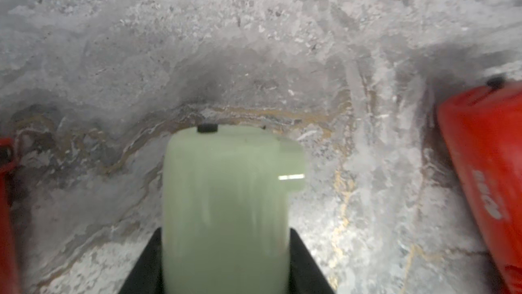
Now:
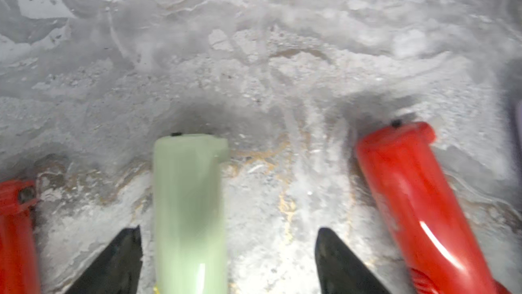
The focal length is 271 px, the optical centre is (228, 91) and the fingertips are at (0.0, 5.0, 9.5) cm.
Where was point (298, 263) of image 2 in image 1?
[354, 256]
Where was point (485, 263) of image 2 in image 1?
out of view
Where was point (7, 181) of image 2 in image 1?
out of view
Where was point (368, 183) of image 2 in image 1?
[454, 158]
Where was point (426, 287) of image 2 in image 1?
out of view
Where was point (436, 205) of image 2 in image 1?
out of view
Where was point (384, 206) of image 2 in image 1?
[482, 188]
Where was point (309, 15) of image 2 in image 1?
out of view
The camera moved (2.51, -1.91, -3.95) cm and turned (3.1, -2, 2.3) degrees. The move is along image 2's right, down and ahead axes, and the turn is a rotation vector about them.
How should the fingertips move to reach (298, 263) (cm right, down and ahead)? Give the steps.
In image 1: (354, 256)
Lens distortion: small
With the camera's turn undone = (354, 256) rotated by (-3.1, 2, -2.3) degrees = (378, 274)
Shift in x = 378 - 298 = 80 px
Pixels from centre = 378 - 228 = 150 px
Depth = (focal length * move right - pixels from centre * move ahead) / shift = (271 * 2.51 - 150 * (-3.95)) / 80 = (680.21 - (-592.5)) / 80 = 1272.71 / 80 = 15.9 cm
Right of the camera ≈ 4.1 cm
Down from the camera ≈ 9.5 cm
Offset = (right, down, depth) - fingertips = (4.1, 9.5, 15.9) - (0.0, 5.0, 9.5) = (4.1, 4.5, 6.4) cm
Between the fingers? no
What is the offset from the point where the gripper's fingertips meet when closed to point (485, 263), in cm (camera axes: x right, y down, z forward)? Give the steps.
In image 1: out of view, so can't triangulate
Depth by eye ≈ 13.7 cm
Right of the camera ≈ 13.1 cm
Down from the camera ≈ 8.2 cm
Offset = (right, down, depth) - fingertips = (13.1, 8.2, 13.7) - (0.0, 5.0, 9.5) = (13.1, 3.2, 4.2) cm
Between the fingers? no
